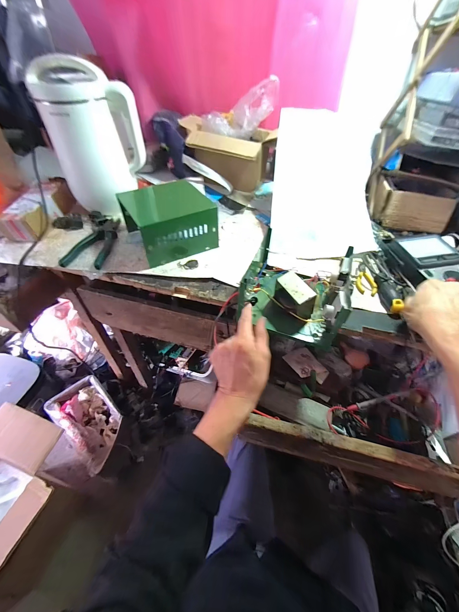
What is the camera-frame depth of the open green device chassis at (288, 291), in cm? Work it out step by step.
Opposite edges: (246, 271), (351, 312)
Real size across the line of sight ~ 20.4 cm
Apparent size = sqrt((351 - 246)**2 + (312 - 271)**2) = 113 px
Focal length ~ 240 px
Distance from the camera = focal length * real size / apparent size = 240 * 20.4 / 113 = 43.3 cm
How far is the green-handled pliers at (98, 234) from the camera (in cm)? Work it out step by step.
Opposite edges: (106, 218), (65, 267)
Real size across the line of sight ~ 15.0 cm
Apparent size = sqrt((106 - 65)**2 + (267 - 218)**2) = 64 px
Distance from the camera = focal length * real size / apparent size = 240 * 15.0 / 64 = 56.2 cm
